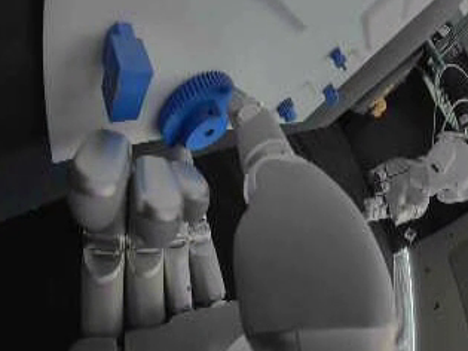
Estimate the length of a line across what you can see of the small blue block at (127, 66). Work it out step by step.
Actual size ~ 3.0 cm
Endpoints: (125, 120), (129, 25)
Size in the image = sqrt((129 - 125)**2 + (120 - 25)**2) = 95 px
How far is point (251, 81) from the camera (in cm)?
15.3
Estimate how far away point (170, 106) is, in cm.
11.8
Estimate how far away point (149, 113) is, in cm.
12.1
